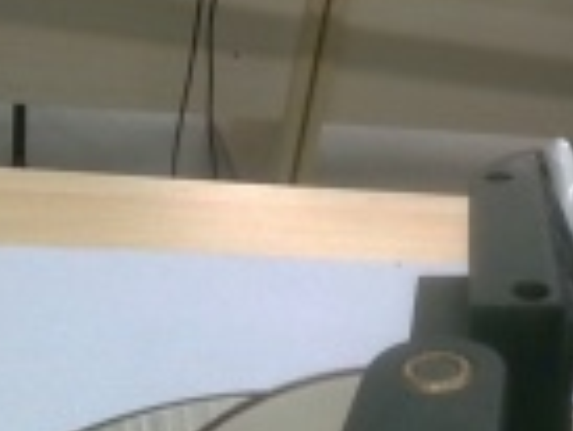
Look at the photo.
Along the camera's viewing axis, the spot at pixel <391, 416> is 0.07 m out.
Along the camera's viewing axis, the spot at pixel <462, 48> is 1.45 m out.
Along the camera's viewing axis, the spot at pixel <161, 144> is 1.53 m out.
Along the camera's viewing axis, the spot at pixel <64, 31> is 1.31 m out.
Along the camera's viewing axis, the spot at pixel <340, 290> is 0.34 m out.
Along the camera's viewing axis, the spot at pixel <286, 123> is 1.46 m out.
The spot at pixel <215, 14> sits 1.34 m from the camera.
